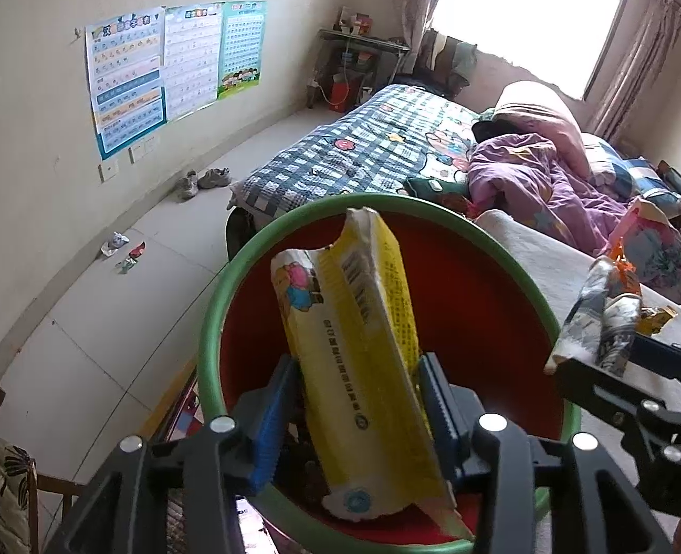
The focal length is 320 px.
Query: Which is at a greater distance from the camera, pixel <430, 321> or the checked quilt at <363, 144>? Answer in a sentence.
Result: Between the checked quilt at <363, 144> and pixel <430, 321>, the one that lies farther from the camera is the checked quilt at <363, 144>.
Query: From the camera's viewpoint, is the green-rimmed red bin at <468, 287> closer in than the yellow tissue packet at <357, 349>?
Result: Nope.
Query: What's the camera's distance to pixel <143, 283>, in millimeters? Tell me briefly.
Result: The camera is separated from pixel <143, 283> by 1115 mm.
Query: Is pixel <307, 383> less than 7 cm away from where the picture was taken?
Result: Nope.
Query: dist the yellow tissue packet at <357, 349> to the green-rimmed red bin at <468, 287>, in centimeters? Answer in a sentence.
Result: The 3D distance between the yellow tissue packet at <357, 349> and the green-rimmed red bin at <468, 287> comes to 17.2 cm.
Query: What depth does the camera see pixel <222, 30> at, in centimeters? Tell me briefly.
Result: Pixel <222, 30> sits 118.5 cm from the camera.
